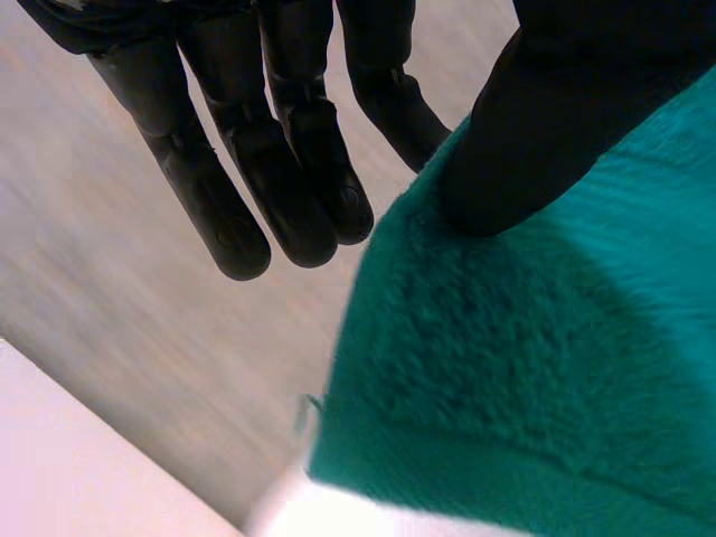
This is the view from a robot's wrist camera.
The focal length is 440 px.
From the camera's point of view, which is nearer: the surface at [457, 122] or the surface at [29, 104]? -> The surface at [29, 104]
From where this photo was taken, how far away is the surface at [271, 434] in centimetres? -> 56.4 centimeters
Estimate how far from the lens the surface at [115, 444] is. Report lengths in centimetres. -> 49.1 centimeters
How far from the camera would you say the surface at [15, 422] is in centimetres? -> 41.1 centimeters
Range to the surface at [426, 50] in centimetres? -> 57.8 centimeters
